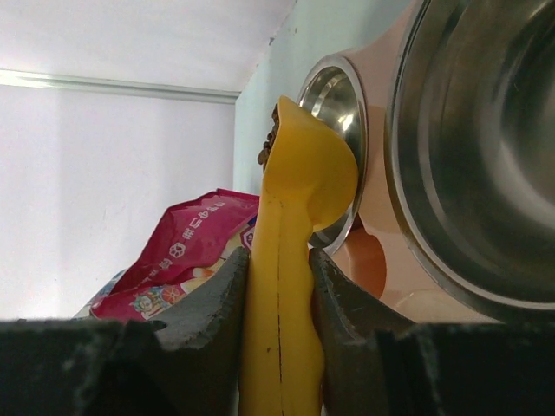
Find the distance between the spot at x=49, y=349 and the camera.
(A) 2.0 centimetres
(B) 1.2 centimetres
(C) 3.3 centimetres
(C)
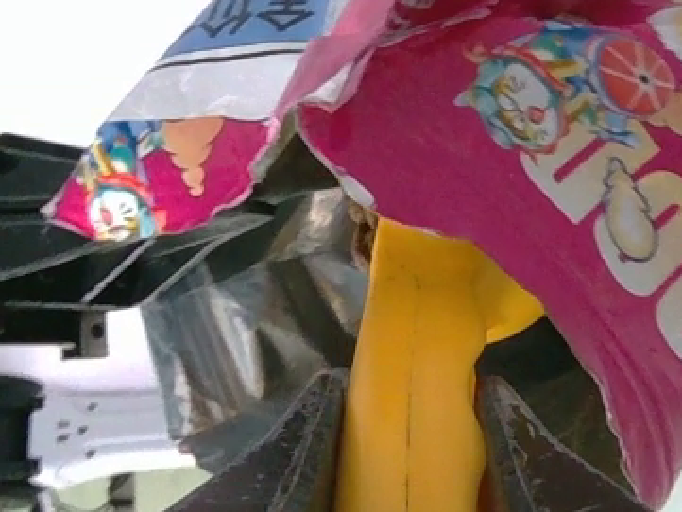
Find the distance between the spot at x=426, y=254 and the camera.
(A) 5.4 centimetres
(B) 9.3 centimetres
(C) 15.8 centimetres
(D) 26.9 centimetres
(C)
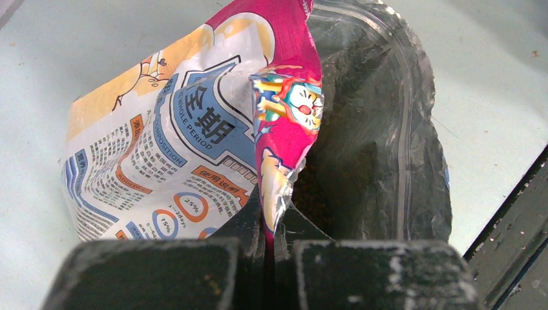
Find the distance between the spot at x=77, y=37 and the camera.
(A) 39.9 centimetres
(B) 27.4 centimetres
(A)
